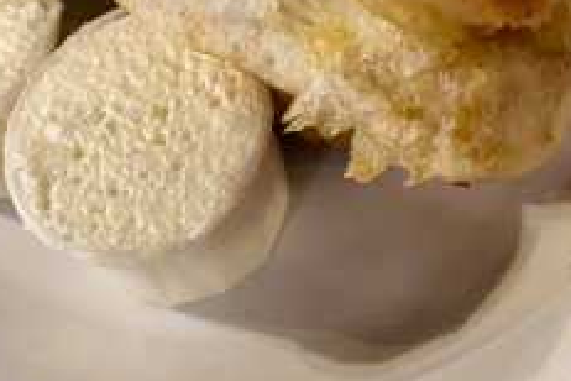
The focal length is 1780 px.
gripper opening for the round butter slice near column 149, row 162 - 4.9 centimetres.
